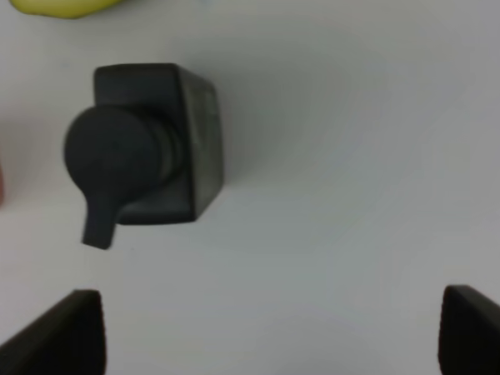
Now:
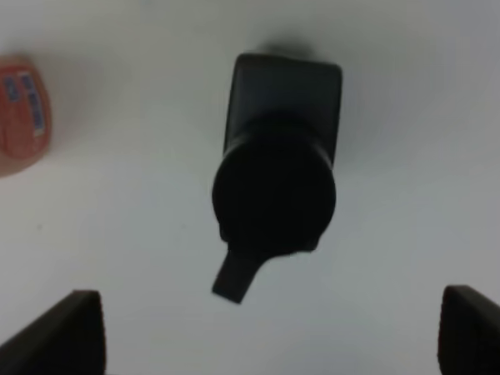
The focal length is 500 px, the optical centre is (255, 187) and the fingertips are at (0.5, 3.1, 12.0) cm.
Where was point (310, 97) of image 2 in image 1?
[154, 90]
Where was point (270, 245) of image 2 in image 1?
[113, 188]
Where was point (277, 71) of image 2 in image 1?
[125, 75]
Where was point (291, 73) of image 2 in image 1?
[136, 75]
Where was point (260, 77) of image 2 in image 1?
[114, 82]
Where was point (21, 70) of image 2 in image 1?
out of view
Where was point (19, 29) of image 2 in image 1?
out of view
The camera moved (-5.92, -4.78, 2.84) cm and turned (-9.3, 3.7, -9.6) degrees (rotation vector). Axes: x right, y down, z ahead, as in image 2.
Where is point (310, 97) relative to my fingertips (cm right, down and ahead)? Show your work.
Same point in image 1: (154, 90)
Lens distortion: small
Without the rotation = (154, 90) rotated by (9.3, -3.7, 9.6) degrees = (140, -19)
Shift in x = 140 - 310 = -170 px
Pixels from centre = 140 - 255 = -115 px
Depth = (focal length * move right - pixels from centre * move ahead) / shift = (500 * (-5.92) - (-115) * 2.84) / (-170) = (-2960 - (-326.6)) / (-170) = -2633.4 / (-170) = 15.5 cm
Right of the camera = (x - centre x) * depth / focal length = (310 - 255) * 15.5 / 500 = 1.7 cm
Down from the camera = (y - centre y) * depth / focal length = (97 - 187) * 15.5 / 500 = -2.8 cm
Offset = (right, down, depth) - fingertips = (1.7, -2.8, 15.5) - (0.5, 3.1, 12.0) = (1.2, -5.9, 3.5) cm
Between the fingers? no
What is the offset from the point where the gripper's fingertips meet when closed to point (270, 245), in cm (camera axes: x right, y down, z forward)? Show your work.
Same point in image 1: (113, 188)
Lens distortion: small
Without the rotation = (113, 188) rotated by (9.3, -3.7, 9.6) degrees = (84, 78)
Shift in x = 84 - 270 = -186 px
Pixels from centre = 84 - 255 = -171 px
Depth = (focal length * move right - pixels from centre * move ahead) / shift = (500 * (-5.92) - (-171) * 2.84) / (-186) = (-2960 - (-485.64)) / (-186) = -2474.36 / (-186) = 13.3 cm
Right of the camera = (x - centre x) * depth / focal length = (270 - 255) * 13.3 / 500 = 0.4 cm
Down from the camera = (y - centre y) * depth / focal length = (245 - 187) * 13.3 / 500 = 1.5 cm
Offset = (right, down, depth) - fingertips = (0.4, 1.5, 13.3) - (0.5, 3.1, 12.0) = (-0.1, -1.6, 1.3) cm
Between the fingers? no
